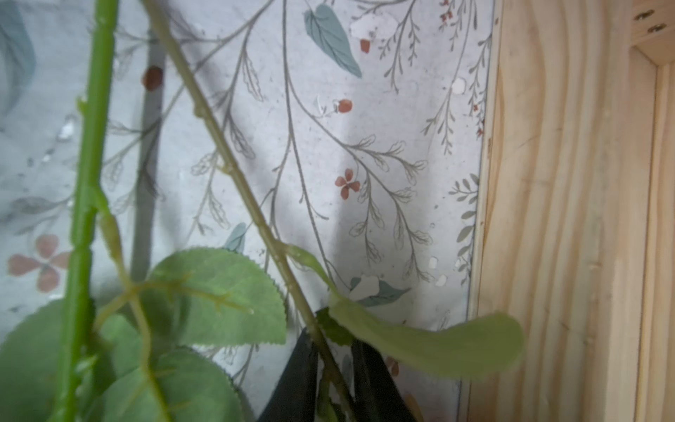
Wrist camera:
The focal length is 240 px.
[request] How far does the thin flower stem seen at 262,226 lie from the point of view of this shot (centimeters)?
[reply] The depth is 9.6 cm.
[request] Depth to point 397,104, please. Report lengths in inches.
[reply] Roughly 4.7 in from the viewpoint.
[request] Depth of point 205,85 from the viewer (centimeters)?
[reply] 8.7 cm, roughly.
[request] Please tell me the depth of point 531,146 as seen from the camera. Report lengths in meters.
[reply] Close to 0.121 m.
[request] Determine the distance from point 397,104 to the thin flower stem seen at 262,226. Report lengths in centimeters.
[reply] That's roughly 8.7 cm.
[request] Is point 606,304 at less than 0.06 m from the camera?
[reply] No.
